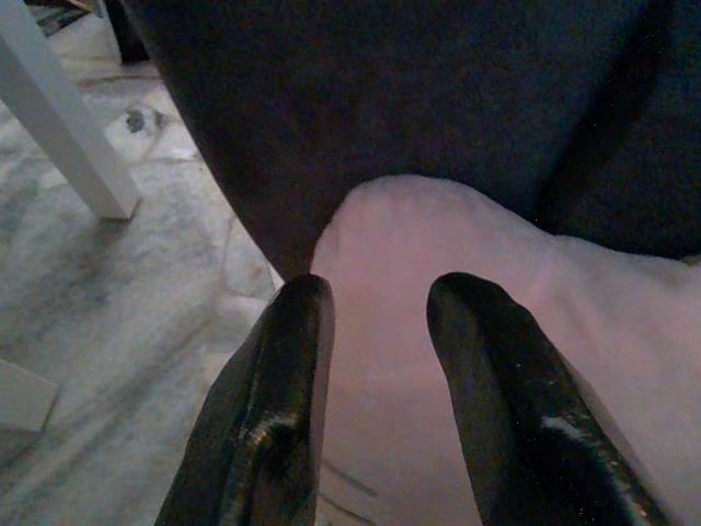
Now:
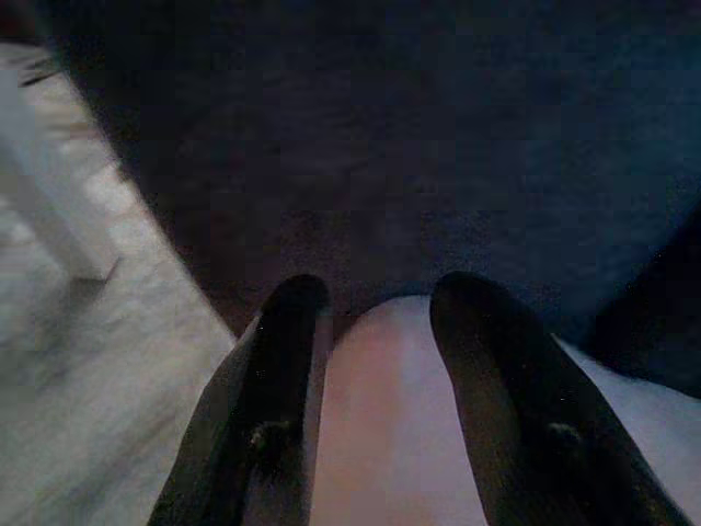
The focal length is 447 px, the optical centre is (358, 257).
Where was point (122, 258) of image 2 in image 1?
[141, 199]
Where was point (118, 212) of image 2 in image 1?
[135, 158]
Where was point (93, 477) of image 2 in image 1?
[137, 378]
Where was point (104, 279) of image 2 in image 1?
[128, 218]
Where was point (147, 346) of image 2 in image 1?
[172, 273]
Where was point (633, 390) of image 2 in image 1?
[554, 239]
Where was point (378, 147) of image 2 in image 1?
[350, 50]
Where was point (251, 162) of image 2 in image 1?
[260, 68]
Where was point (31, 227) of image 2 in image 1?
[59, 173]
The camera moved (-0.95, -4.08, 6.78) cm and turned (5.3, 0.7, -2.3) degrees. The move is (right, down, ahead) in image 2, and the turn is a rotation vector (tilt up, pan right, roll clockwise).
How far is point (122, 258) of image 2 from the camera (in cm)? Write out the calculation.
Match in image 1: (141, 199)
Lens distortion: small
Without the rotation = (141, 199) rotated by (-5.3, -0.7, 2.3) degrees = (138, 232)
Shift in y = 232 − 258 = -26 px
Pixels from centre = 232 − 257 = -25 px
Depth = (focal length × move down − pixels from centre × move ahead) ÷ shift = (447 × (-4.08) − (-25) × 6.78) ÷ (-26) = (-1823.76 − (-169.5)) ÷ (-26) = -1654.26 ÷ (-26) = 63.6 cm
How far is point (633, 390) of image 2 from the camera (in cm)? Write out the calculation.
Match in image 1: (554, 239)
Lens distortion: small
Without the rotation = (554, 239) rotated by (-5.3, -0.7, 2.3) degrees = (548, 288)
Shift in y = 288 − 390 = -102 px
Pixels from centre = 288 − 257 = 31 px
Depth = (focal length × move down − pixels from centre × move ahead) ÷ shift = (447 × (-4.08) − 31 × 6.78) ÷ (-102) = (-1823.76 − 210.18) ÷ (-102) = -2033.94 ÷ (-102) = 19.9 cm
